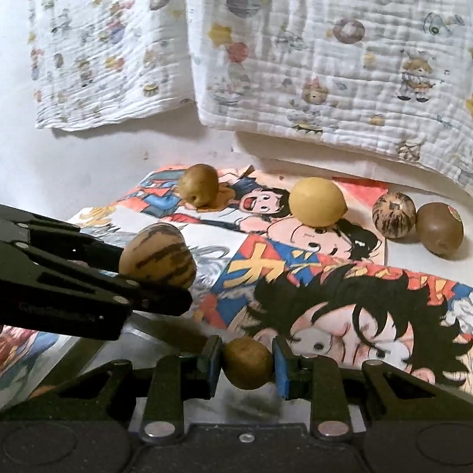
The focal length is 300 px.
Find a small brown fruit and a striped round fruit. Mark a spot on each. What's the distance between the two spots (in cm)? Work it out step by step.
Small brown fruit: at (198, 186), depth ~ 34.7 cm
Striped round fruit: at (394, 209), depth ~ 27.5 cm
Offset across the image ~ 21.5 cm
Depth offset = 34.7 - 27.5 = 7.2 cm
Total distance = sqrt(offset across the image**2 + depth offset**2) = sqrt(21.5**2 + 7.2**2) = 22.7 cm
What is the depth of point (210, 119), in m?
0.326
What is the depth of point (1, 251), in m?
0.097
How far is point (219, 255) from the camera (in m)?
0.285
